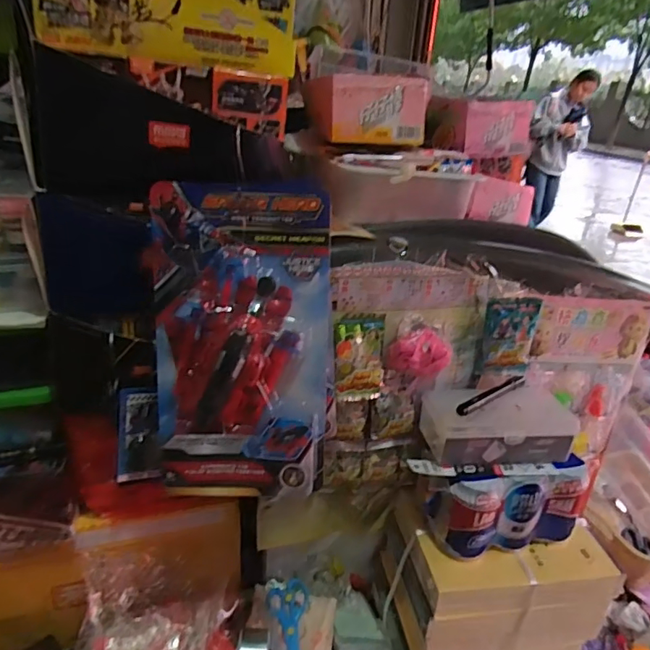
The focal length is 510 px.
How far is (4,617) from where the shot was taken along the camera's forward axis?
0.642 m

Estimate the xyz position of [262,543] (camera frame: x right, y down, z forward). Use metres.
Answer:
(-0.088, 0.307, 0.713)

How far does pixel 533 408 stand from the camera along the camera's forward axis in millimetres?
650

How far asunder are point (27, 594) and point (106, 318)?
39.0 centimetres

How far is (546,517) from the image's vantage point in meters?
0.636

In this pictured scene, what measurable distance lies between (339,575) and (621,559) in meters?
0.501

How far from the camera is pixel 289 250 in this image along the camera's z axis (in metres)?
0.494

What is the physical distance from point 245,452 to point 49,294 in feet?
0.835

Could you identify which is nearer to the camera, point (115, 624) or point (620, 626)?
point (115, 624)

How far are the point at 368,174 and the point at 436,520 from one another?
44.6 centimetres

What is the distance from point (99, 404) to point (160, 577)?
0.881 ft

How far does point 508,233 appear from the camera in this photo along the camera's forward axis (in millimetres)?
703

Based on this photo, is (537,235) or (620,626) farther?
(620,626)

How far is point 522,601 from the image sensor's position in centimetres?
61.7

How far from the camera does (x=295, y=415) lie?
51.1 cm

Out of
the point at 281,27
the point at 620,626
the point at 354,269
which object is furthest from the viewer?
the point at 620,626

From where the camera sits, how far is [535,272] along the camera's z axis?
26.24 inches

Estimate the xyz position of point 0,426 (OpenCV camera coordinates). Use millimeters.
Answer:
(-373, 117, 583)

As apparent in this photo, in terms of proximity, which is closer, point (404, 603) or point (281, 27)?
point (281, 27)

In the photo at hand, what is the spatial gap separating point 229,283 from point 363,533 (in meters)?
0.469

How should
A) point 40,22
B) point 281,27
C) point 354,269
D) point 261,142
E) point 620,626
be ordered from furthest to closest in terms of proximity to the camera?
point 620,626, point 354,269, point 261,142, point 281,27, point 40,22

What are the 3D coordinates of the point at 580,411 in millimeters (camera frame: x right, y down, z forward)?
(379, 128, 753)

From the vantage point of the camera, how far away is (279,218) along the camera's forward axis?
19.35 inches
